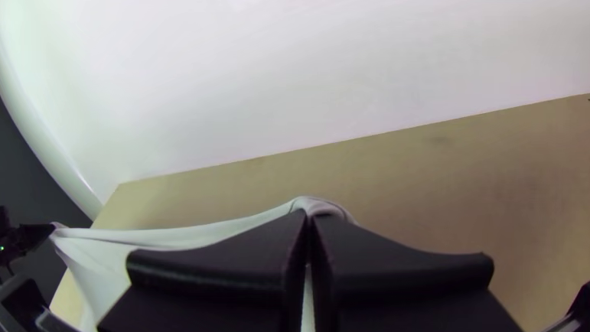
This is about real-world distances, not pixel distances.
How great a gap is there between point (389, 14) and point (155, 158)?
584mm

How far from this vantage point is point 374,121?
390 millimetres

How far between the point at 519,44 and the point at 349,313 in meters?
0.420

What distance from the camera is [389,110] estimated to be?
1.220ft

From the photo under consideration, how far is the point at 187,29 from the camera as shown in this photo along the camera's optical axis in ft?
1.148

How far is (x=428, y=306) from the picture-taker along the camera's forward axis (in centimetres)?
3.7

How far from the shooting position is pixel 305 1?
0.963 ft

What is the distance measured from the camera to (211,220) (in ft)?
1.322

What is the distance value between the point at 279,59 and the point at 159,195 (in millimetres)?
413

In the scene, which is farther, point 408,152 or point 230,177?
point 230,177

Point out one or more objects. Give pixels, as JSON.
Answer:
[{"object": "shirt", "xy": [151, 237]}]

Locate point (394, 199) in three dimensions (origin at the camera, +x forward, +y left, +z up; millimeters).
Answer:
(287, -114, -40)

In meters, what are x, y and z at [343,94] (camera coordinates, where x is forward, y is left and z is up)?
(0.373, -0.072, 0.105)

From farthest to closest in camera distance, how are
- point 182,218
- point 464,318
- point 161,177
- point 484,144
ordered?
point 161,177
point 182,218
point 484,144
point 464,318

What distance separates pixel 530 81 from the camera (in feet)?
0.880

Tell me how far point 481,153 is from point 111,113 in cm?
73.6

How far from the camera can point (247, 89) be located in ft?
1.326

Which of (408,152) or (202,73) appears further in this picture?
(202,73)
